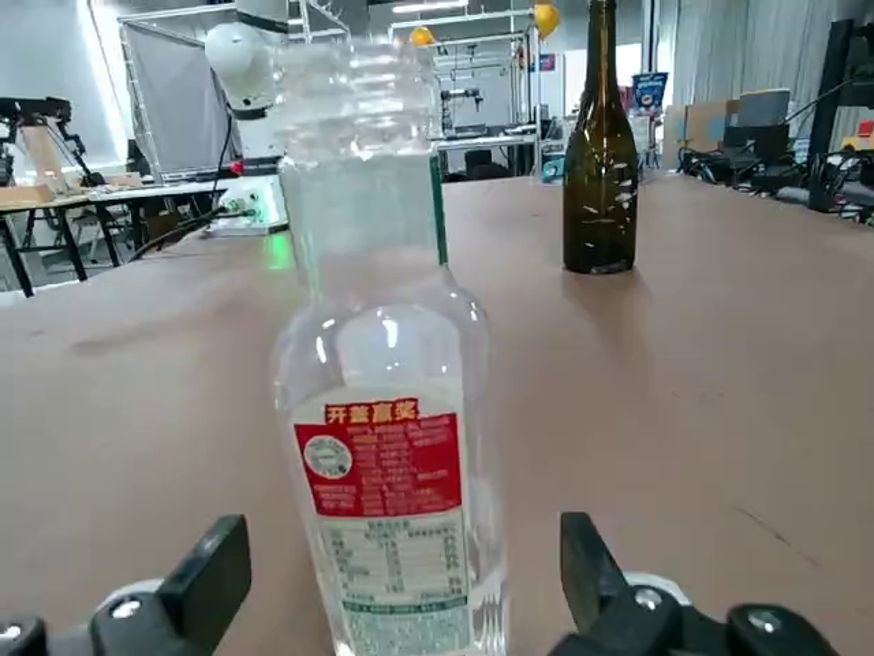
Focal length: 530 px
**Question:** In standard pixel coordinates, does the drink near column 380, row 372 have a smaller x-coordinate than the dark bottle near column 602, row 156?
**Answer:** Yes

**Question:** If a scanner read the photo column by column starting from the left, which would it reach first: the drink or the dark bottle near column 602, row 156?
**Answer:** The drink

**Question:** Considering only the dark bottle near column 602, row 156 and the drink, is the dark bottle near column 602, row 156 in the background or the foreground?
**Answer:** The background

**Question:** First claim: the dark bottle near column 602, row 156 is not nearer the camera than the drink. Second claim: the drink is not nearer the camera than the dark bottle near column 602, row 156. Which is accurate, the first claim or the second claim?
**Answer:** The first claim

